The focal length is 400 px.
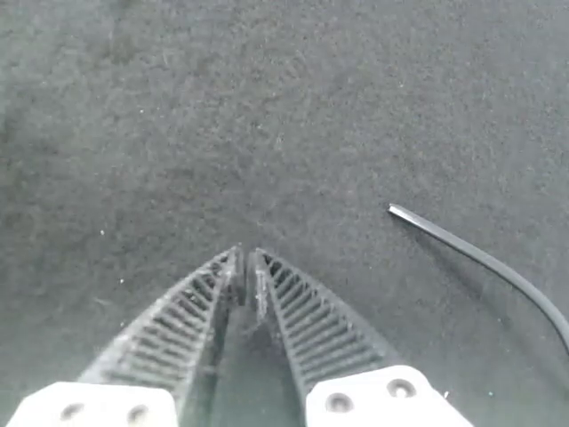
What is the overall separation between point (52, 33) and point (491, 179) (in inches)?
7.45

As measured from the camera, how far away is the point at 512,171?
182 mm

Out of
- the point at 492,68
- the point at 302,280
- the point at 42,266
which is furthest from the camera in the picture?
the point at 492,68

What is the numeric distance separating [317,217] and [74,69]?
0.108 meters

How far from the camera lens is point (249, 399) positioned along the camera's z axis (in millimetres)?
129

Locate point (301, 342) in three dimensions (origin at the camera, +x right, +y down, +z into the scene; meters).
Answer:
(0.005, 0.031, 0.092)

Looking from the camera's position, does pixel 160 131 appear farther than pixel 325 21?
No

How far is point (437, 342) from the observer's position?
15.6cm

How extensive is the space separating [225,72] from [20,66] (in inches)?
2.95

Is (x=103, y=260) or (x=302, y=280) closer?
(x=302, y=280)

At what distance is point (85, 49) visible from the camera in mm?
155

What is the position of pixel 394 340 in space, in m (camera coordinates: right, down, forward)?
(0.043, 0.050, 0.152)

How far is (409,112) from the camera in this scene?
17.8cm

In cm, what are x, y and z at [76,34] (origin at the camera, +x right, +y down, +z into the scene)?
(-7.8, -6.7, 15.6)

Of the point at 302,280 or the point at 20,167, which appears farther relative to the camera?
the point at 20,167

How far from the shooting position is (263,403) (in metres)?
0.130

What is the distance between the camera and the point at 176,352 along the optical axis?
0.088 metres

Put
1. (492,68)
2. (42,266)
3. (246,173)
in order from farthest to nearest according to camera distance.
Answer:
(492,68) → (246,173) → (42,266)

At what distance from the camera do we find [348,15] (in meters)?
0.185

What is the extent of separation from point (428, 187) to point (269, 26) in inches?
3.81

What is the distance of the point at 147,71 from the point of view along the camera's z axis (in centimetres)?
15.8

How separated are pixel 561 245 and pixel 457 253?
5.2 centimetres
